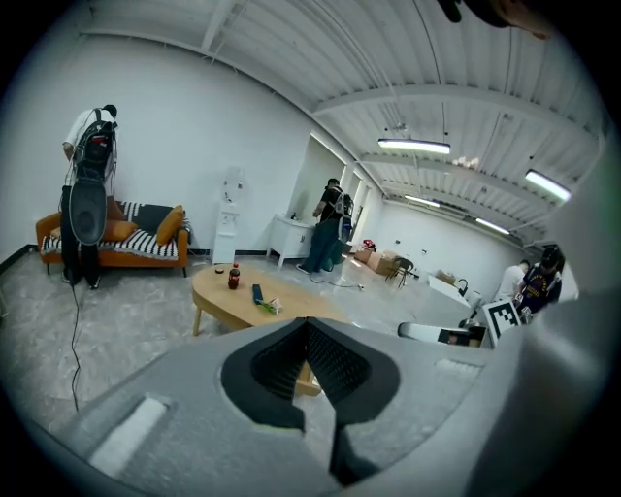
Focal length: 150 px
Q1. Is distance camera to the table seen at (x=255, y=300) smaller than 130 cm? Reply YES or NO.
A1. YES.

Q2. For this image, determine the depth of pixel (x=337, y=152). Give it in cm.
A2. 310.8 cm.

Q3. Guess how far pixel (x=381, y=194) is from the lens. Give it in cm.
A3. 536.9 cm.

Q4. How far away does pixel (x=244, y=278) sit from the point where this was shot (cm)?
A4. 97.8 cm.

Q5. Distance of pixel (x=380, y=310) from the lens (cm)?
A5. 202.6 cm.

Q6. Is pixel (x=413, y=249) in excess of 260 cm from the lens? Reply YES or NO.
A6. YES.

